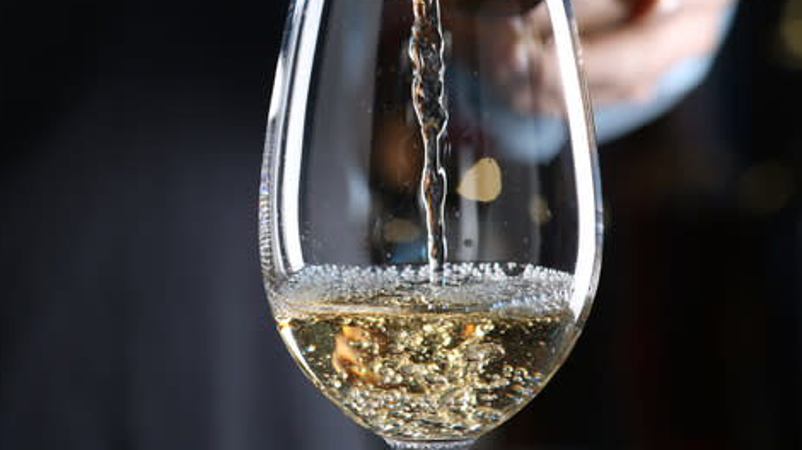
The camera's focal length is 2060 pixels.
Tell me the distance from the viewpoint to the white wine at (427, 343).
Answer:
I'd estimate 0.467 metres.
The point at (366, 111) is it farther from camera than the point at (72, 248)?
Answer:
no
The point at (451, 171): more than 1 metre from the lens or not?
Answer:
no
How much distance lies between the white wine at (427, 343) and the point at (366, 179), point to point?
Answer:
Best guess: 0.040 metres.
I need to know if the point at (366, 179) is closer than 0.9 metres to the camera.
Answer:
yes
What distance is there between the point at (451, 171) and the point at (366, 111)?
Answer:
It comes to 0.025 metres.
